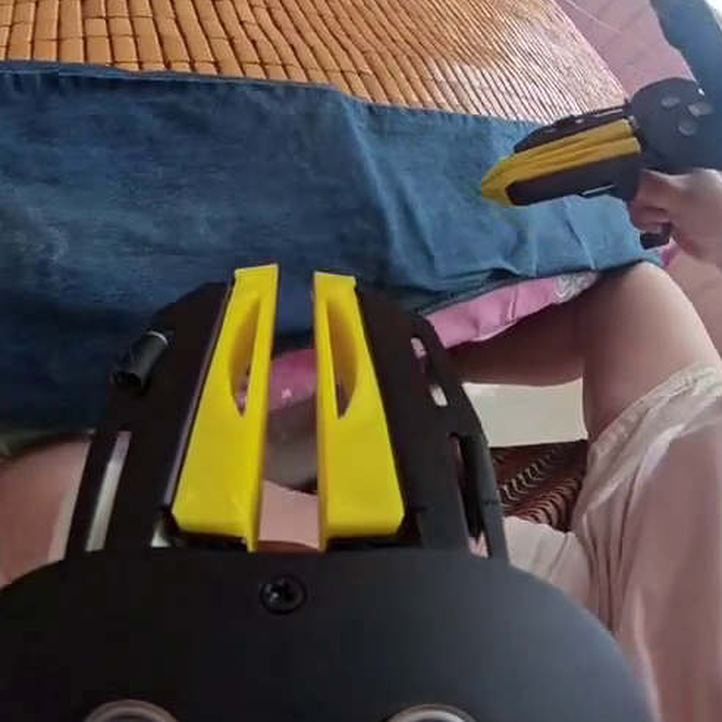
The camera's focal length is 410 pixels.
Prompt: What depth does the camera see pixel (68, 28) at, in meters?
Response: about 0.238 meters

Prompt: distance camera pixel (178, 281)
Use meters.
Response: about 0.242 meters

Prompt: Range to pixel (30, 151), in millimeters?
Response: about 200 millimeters

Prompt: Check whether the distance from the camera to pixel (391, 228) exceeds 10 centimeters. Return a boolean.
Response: true

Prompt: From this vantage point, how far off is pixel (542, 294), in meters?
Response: about 0.508 meters

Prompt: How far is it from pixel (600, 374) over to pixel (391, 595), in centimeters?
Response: about 56.4 centimeters

